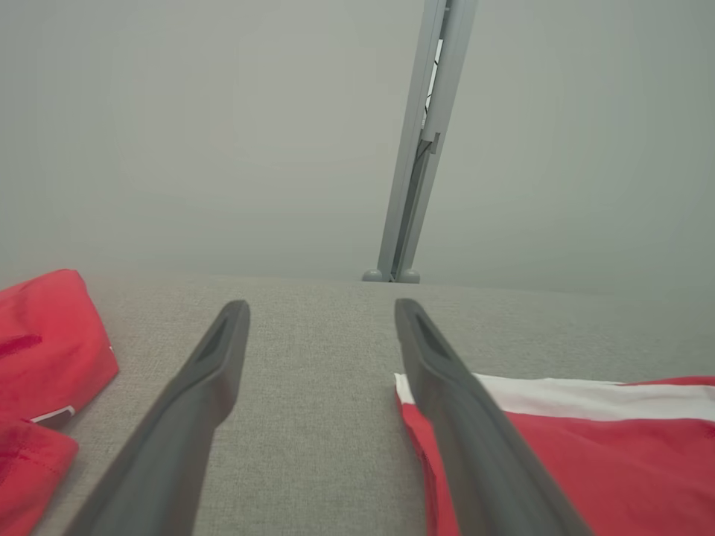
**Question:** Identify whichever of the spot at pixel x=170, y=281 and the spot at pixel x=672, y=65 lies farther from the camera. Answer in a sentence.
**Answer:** Depth comparison of the spot at pixel x=170, y=281 and the spot at pixel x=672, y=65: the farther is the spot at pixel x=672, y=65.

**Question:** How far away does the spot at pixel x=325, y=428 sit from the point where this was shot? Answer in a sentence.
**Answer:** The spot at pixel x=325, y=428 is at a depth of 23.4 centimetres.

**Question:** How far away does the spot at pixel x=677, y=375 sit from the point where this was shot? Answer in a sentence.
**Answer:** Along the camera's viewing axis, the spot at pixel x=677, y=375 is 34.7 centimetres out.

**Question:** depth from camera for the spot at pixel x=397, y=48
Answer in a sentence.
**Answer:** The z-distance from the camera to the spot at pixel x=397, y=48 is 57.4 centimetres.

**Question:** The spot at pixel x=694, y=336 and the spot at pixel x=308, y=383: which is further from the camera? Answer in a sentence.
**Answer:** When the spot at pixel x=694, y=336 and the spot at pixel x=308, y=383 are compared by camera distance, the farther is the spot at pixel x=694, y=336.

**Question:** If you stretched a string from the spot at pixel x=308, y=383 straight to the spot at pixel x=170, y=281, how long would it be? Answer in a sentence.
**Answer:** The direct distance between the spot at pixel x=308, y=383 and the spot at pixel x=170, y=281 works out to 21.3 centimetres.

